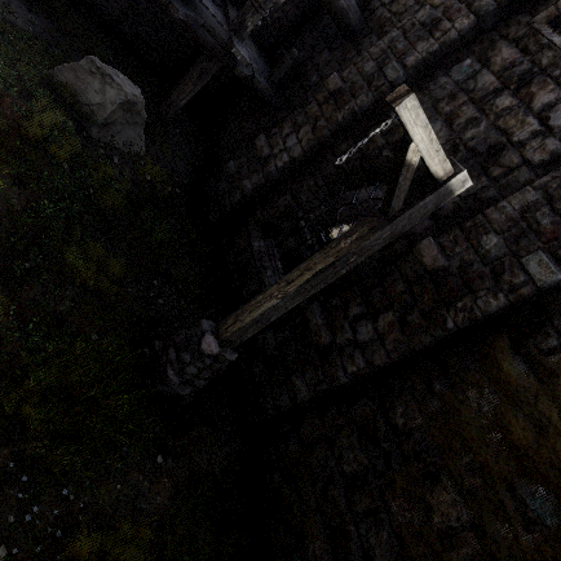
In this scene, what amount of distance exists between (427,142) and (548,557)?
4.38 meters

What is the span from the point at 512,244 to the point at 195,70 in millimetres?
7408

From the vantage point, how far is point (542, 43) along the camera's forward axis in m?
6.76

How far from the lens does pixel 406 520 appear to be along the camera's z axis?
5.32 meters

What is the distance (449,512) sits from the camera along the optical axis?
5107 mm

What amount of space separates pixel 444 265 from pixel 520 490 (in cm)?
280

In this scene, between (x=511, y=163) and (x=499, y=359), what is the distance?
2917mm

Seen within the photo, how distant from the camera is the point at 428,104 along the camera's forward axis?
7.53 meters

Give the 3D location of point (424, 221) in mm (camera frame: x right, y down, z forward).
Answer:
(2244, -941, 6708)

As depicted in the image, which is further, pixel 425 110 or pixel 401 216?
pixel 425 110

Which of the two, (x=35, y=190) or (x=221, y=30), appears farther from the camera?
(x=221, y=30)

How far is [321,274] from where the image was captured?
5059 millimetres

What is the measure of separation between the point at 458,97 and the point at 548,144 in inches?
71.4

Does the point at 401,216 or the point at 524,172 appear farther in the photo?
the point at 524,172

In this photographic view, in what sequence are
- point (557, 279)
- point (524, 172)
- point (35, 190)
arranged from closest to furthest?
point (557, 279) → point (35, 190) → point (524, 172)

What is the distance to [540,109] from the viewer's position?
6.36 meters

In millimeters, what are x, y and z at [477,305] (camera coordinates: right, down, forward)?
(2496, 313, 5502)

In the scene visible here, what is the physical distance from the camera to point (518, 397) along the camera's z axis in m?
5.15

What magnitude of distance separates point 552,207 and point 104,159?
22.1 feet

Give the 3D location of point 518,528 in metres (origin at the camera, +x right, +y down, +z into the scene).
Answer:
(2.55, 2.67, 4.71)

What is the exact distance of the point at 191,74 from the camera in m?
9.16

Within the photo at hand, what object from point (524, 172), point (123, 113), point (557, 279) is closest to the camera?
point (557, 279)

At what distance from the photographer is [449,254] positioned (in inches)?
235
